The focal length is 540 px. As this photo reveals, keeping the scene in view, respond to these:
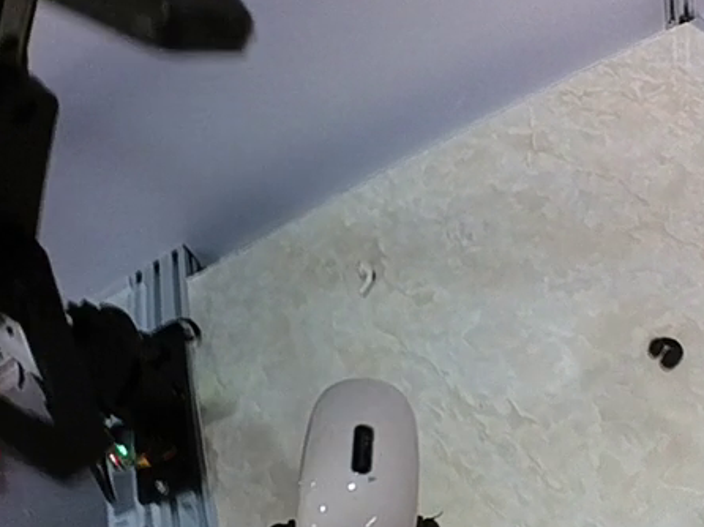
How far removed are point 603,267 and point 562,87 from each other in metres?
0.251

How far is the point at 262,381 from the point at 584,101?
0.442m

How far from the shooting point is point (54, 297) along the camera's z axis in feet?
0.435

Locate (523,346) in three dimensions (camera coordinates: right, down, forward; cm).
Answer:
(13.4, 6.4, 40.3)

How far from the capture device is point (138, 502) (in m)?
0.452

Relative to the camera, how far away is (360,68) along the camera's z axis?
1.815 feet

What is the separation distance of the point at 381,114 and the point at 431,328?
0.273 meters

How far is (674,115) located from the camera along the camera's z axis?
0.469 m

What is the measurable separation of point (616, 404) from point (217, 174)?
47.1 cm

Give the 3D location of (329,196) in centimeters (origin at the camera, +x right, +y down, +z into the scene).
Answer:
(-2.8, -8.2, 65.8)

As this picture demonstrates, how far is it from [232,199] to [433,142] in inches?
9.87

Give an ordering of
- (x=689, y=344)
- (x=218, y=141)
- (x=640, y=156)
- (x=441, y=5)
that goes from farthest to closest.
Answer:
(x=218, y=141), (x=441, y=5), (x=640, y=156), (x=689, y=344)

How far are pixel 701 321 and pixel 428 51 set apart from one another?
1.282 ft

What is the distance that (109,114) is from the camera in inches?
20.00

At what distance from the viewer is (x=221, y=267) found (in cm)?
60.5

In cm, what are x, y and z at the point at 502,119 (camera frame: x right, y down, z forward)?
(16.6, -15.9, 56.5)

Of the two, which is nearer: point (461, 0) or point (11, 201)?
point (11, 201)

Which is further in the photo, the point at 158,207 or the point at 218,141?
the point at 158,207

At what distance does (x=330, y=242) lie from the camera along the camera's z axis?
0.558m

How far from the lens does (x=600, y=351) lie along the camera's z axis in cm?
37.4

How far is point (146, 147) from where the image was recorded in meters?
0.548

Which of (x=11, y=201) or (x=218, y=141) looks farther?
(x=218, y=141)

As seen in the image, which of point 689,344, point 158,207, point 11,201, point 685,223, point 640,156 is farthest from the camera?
point 158,207
